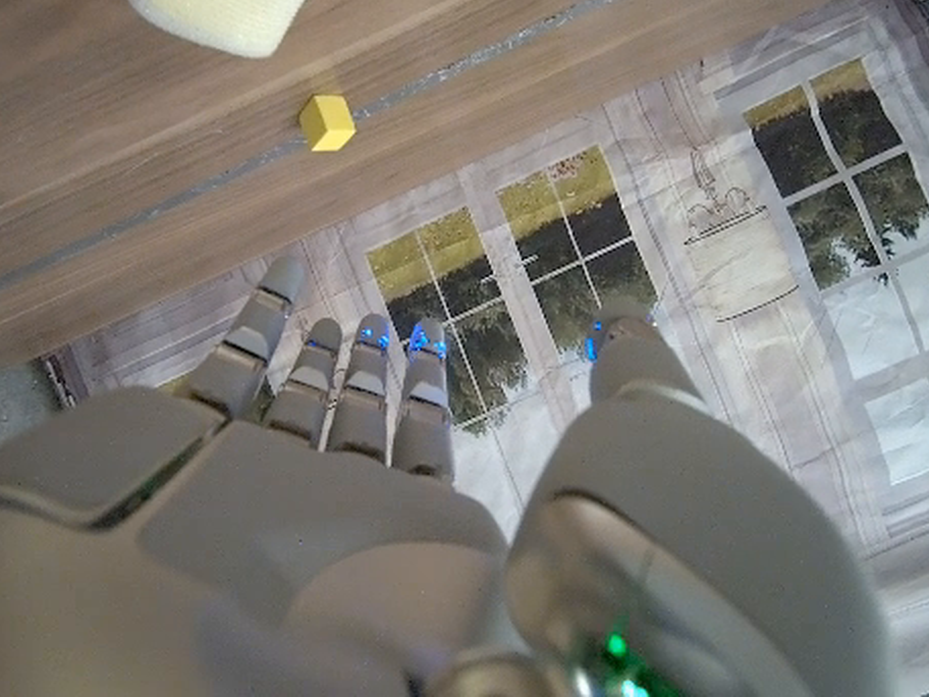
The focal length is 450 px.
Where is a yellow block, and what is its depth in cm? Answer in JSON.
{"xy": [326, 115], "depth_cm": 31.6}
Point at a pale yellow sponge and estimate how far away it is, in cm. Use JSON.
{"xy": [227, 5], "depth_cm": 16.8}
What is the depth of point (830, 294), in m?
0.599
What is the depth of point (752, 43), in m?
0.600
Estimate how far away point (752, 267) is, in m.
0.605
